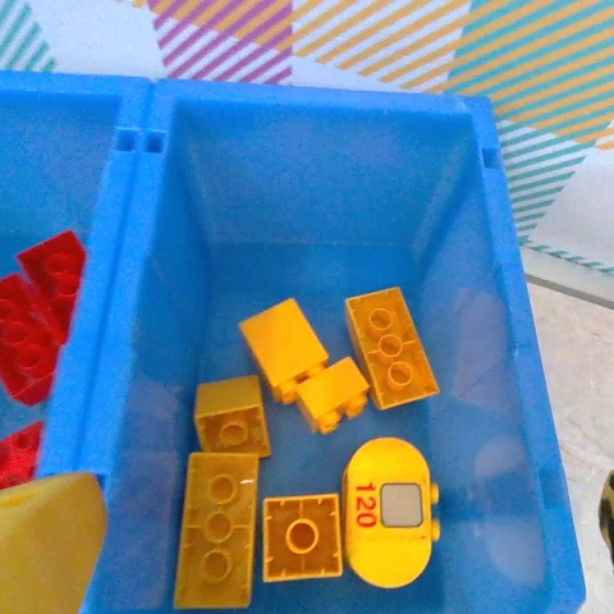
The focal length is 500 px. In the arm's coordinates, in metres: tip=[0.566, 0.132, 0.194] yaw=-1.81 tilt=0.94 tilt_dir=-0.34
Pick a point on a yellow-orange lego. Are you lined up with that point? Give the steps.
Yellow-orange lego: at (301, 525)
Where the gripper would land if lowered straight down: (311, 537)
Gap right in the image ≈ -0.004 m
Gap up in the image ≈ 0.004 m
Image right, in the arm's axes = (cos(yaw), sin(yaw)) = (cos(-1.81), sin(-1.81)) = (-0.237, -0.972)
Image up, in the arm's axes = (-sin(yaw), cos(yaw)) = (0.972, -0.237)
Move = gap right · image right + gap up · image up = -0.004 · (-0.237, -0.972) + 0.004 · (0.972, -0.237) = (0.005, 0.003) m
New position = tip + move = (0.566, 0.132) + (0.005, 0.003) = (0.571, 0.135) m
Length of the move = √(0.005² + 0.003²) = 0.006 m
Lined up (within 0.02 m)? 0.006 < 0.02, so yes
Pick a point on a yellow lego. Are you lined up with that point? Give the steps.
Yellow lego: at (215, 566)
Where the gripper would land if lowered straight down: (311, 537)
Gap right in the image ≈ -0.041 m
Gap up in the image ≈ -0.011 m
Image right, in the arm's axes = (cos(yaw), sin(yaw)) = (cos(-1.81), sin(-1.81)) = (-0.237, -0.972)
Image up, in the arm's axes = (-sin(yaw), cos(yaw)) = (0.972, -0.237)
Move = gap right · image right + gap up · image up = -0.041 · (-0.237, -0.972) + (-0.011) · (0.972, -0.237) = (-0.001, 0.042) m
New position = tip + move = (0.566, 0.132) + (-0.001, 0.042) = (0.565, 0.174) m
Length of the move = √((-0.001)² + 0.042²) = 0.042 m
Lined up (within 0.02 m)? 0.042 ≥ 0.02, so no
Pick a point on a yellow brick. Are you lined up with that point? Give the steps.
Yellow brick: at (229, 412)
Where the gripper would land if lowered straight down: (311, 537)
Gap right in the image ≈ -0.040 m
Gap up in the image ≈ 0.056 m
Image right, in the arm's axes = (cos(yaw), sin(yaw)) = (cos(-1.81), sin(-1.81)) = (-0.237, -0.972)
Image up, in the arm's axes = (-sin(yaw), cos(yaw)) = (0.972, -0.237)
Move = gap right · image right + gap up · image up = -0.040 · (-0.237, -0.972) + 0.056 · (0.972, -0.237) = (0.064, 0.026) m
New position = tip + move = (0.566, 0.132) + (0.064, 0.026) = (0.630, 0.158) m
Length of the move = √(0.064² + 0.026²) = 0.069 m
Lined up (within 0.02 m)? 0.069 ≥ 0.02, so no
